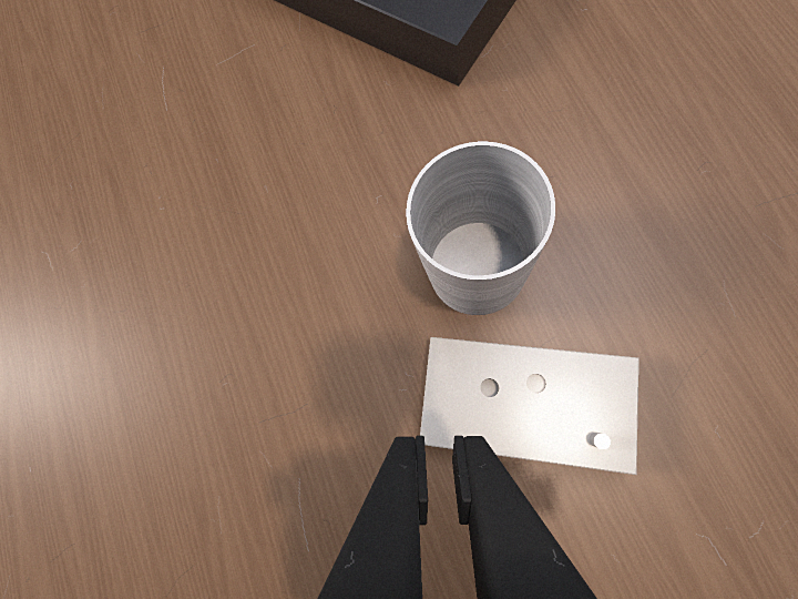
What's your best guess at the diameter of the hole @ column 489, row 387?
0.8 cm.
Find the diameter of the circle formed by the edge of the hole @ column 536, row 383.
0.9 cm.
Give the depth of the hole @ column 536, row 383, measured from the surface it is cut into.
0.3 cm.
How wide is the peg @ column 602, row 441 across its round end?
0.6 cm.
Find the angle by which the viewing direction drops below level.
75 deg.
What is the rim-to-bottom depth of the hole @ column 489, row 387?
0.7 cm.
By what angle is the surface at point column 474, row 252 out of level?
0 deg.
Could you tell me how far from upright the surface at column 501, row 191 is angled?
1 deg.
